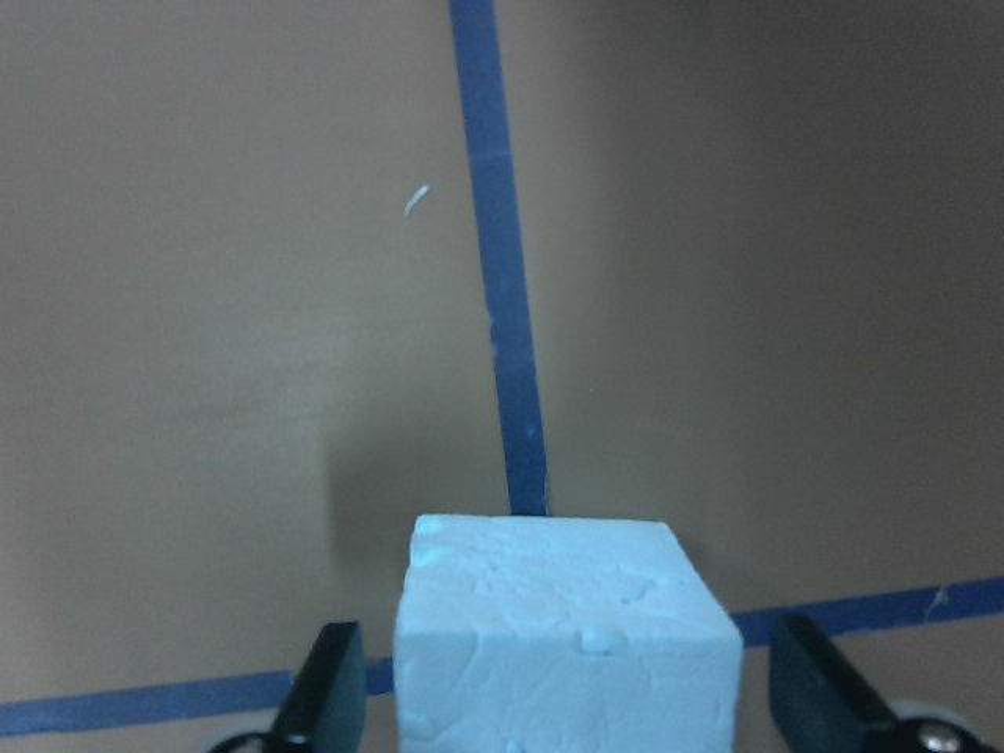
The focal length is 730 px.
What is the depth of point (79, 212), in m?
0.18
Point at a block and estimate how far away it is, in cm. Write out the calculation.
Position in the image: (552, 634)
Opposite edges: (396, 633), (739, 633)
Size in the image = 739 − 396 = 343 px
True size ≈ 6.5 cm
Depth = focal length × true size ÷ size in the image = 730 × 6.5 ÷ 343 = 13.8 cm
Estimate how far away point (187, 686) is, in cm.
20.2
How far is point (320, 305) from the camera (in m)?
0.18
